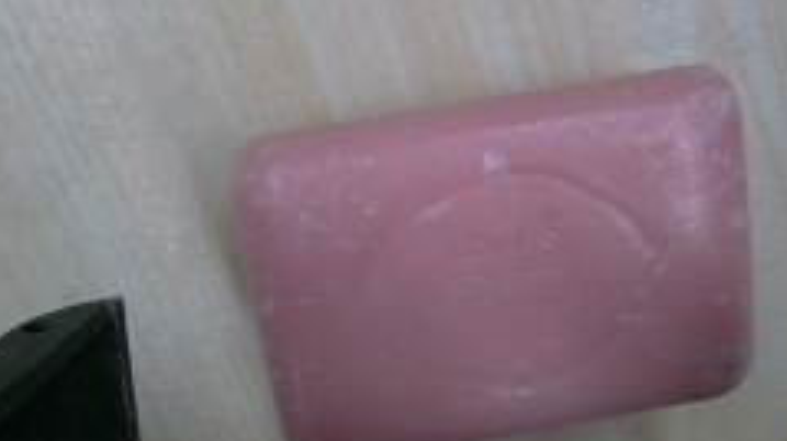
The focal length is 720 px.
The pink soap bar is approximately 4.9 cm in width.
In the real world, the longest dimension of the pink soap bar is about 7.4 cm.
